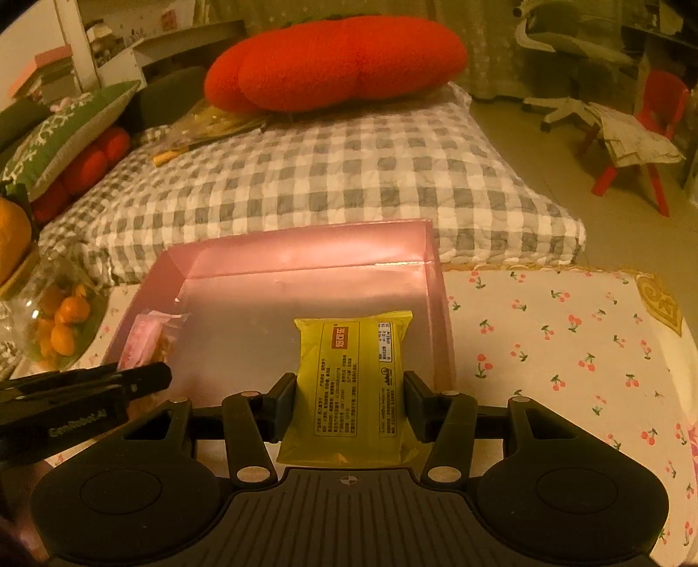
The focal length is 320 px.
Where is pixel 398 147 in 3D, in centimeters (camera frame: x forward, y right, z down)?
(28.0, 4.5, -14.4)

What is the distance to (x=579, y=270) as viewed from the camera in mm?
243

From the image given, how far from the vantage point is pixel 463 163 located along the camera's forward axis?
0.264 meters

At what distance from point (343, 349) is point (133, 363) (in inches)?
5.74

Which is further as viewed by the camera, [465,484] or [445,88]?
[445,88]

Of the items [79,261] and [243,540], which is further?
[79,261]

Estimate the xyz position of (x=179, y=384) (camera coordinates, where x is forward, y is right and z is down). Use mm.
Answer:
(234, -139, 68)

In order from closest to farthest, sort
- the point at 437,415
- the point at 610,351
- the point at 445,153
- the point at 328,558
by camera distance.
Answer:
the point at 328,558 < the point at 437,415 < the point at 610,351 < the point at 445,153

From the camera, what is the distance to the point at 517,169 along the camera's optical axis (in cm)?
97.1

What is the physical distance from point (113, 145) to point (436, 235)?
71.5cm

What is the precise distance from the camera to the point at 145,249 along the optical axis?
1.009 feet

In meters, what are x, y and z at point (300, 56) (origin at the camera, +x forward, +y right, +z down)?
(0.271, -0.053, -0.259)

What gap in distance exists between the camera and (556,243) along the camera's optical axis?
25.0 cm

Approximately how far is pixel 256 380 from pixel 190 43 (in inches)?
64.62

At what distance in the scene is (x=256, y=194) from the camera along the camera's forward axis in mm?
287

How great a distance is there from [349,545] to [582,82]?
193.9 centimetres

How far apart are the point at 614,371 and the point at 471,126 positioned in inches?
12.25

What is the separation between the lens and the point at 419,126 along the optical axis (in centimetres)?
31.2

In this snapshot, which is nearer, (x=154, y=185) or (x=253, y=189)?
(x=253, y=189)

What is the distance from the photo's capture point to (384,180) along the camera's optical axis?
26.5 centimetres

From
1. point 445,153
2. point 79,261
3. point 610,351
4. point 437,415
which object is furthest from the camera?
point 79,261

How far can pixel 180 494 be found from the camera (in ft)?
0.150

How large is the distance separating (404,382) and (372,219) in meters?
0.173
